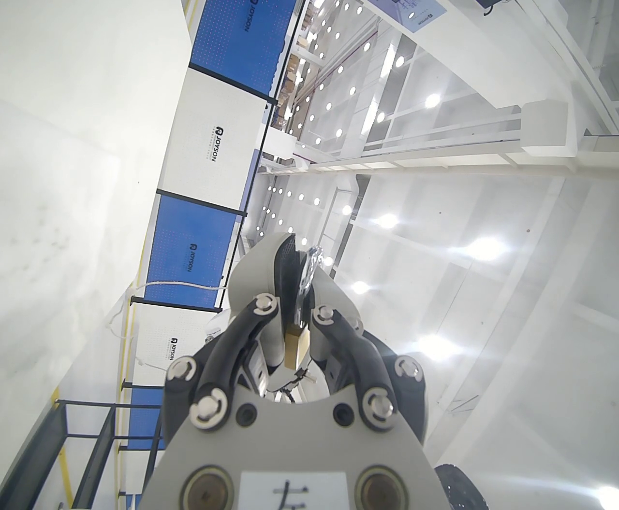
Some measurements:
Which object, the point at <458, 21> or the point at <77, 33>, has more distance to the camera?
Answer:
The point at <458, 21> is the more distant one.
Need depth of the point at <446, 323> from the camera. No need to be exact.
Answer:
It's about 5.7 m away.
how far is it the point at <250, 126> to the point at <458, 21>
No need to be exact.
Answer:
It comes to 2.4 m.
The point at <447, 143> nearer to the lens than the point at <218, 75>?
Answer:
No
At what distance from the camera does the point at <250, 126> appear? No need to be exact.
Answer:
Somewhere near 2.6 m.
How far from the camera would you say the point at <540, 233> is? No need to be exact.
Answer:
About 4.2 m from the camera.
